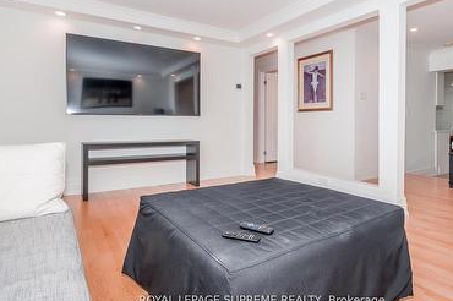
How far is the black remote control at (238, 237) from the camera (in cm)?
127.6
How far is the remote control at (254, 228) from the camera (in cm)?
136.2
